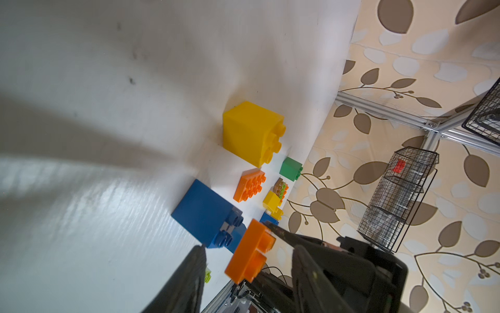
### Checking: how far is the orange brick at (247,262) from my camera right now?
Options: 12.2 centimeters | 7.2 centimeters | 4.2 centimeters
12.2 centimeters

### I need the length of the blue brick at (205,214).
Options: 1.6 centimeters | 2.7 centimeters | 7.8 centimeters | 4.6 centimeters
4.6 centimeters

### Edge to edge, how wide is the yellow brick at (254,127)?
Options: 0.5 centimeters | 5.0 centimeters | 2.3 centimeters | 1.1 centimeters
5.0 centimeters

### Any idea how far the blue brick at (205,214) is from the yellow brick at (254,127)?
Options: 10.0 centimeters | 20.9 centimeters | 6.9 centimeters | 14.4 centimeters
6.9 centimeters

